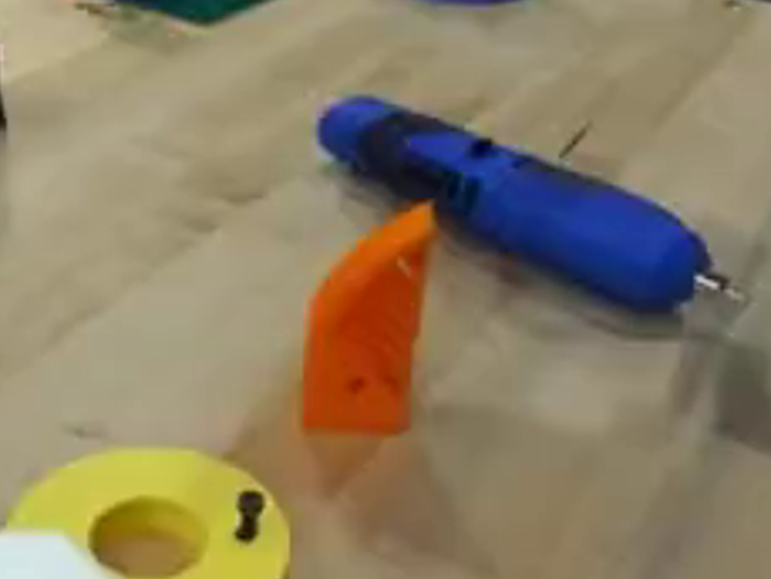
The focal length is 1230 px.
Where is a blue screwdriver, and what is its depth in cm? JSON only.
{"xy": [560, 220], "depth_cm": 53.8}
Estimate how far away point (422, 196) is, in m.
0.590
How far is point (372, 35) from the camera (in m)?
0.800
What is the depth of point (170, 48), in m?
0.752
